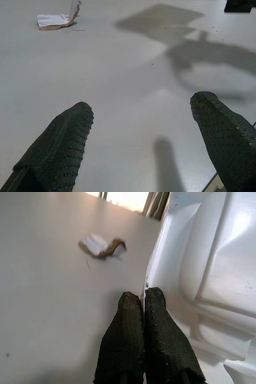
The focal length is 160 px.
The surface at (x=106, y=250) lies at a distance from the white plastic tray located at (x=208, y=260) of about 209mm.
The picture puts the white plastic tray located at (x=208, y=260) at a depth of 77mm.
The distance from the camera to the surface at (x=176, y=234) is 114mm.
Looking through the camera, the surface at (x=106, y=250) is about 267mm away.
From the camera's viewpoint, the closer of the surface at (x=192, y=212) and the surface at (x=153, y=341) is the surface at (x=153, y=341).
